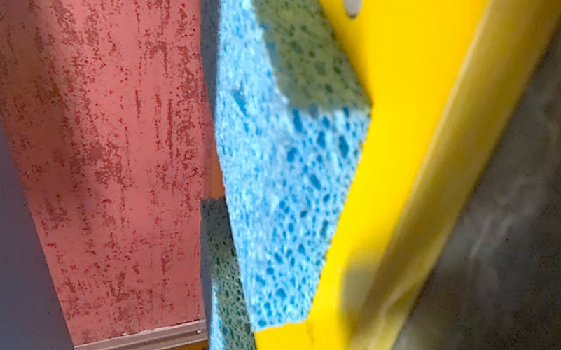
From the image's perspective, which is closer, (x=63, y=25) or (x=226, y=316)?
(x=226, y=316)

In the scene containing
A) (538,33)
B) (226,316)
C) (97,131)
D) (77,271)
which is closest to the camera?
(538,33)

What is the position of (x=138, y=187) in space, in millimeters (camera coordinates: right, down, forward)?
(-169, 10, 593)

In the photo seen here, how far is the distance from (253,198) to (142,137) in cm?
44.0

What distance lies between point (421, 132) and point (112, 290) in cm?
74.1

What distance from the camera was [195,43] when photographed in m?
0.459

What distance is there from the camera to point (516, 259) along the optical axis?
7.0 cm

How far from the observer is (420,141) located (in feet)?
0.229

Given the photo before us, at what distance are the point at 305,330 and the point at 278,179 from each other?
0.197ft

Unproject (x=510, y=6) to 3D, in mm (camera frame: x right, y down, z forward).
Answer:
(27, -19, 52)

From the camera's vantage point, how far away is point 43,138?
50.0cm

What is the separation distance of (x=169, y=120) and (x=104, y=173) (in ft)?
0.328

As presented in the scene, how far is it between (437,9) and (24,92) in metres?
0.473

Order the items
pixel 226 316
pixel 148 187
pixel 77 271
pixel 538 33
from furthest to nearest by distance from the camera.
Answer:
pixel 77 271 → pixel 148 187 → pixel 226 316 → pixel 538 33

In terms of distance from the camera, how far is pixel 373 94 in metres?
0.083

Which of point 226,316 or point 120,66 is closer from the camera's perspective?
point 226,316

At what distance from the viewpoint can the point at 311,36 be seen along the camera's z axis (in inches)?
3.72

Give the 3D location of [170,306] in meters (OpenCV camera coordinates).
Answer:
(-0.178, 0.198, 0.830)

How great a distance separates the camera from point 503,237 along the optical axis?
0.072 meters

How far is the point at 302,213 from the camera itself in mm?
103

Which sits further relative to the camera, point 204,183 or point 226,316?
point 204,183

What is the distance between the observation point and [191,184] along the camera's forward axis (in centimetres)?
61.4

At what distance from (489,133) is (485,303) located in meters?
0.028
